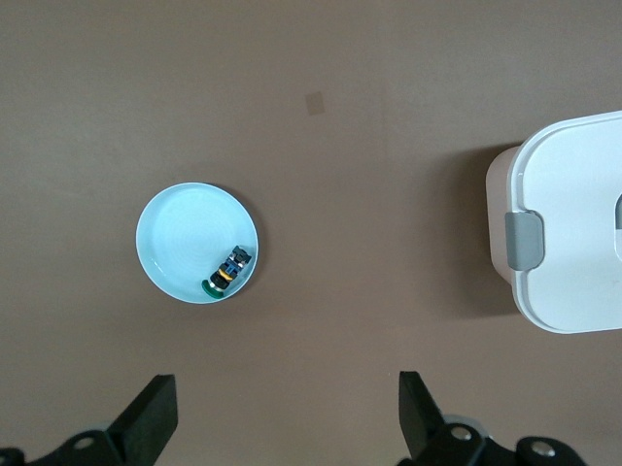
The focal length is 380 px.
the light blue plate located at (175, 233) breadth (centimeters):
18.7
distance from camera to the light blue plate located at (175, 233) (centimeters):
57.8
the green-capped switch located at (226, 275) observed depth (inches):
21.5
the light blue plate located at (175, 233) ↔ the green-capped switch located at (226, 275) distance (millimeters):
111
